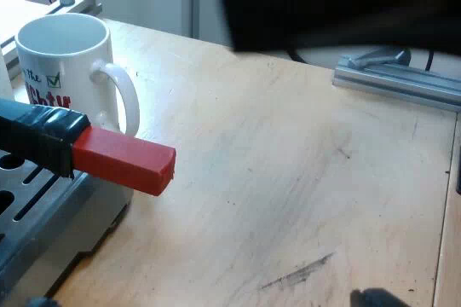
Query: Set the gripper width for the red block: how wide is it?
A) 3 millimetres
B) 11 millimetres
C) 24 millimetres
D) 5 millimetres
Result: C
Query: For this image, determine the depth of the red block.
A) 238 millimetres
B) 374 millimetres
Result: A
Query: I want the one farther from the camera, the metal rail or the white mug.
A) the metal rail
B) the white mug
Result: A
